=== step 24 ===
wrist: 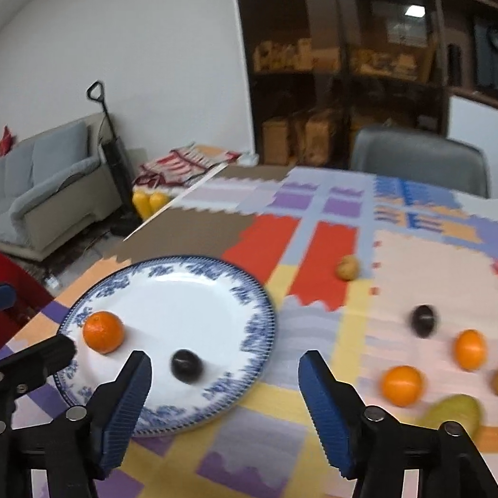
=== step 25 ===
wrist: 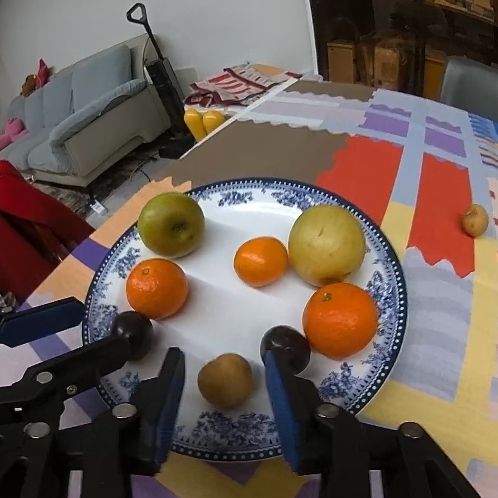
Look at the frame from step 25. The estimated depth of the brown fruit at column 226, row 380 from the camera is 13cm.
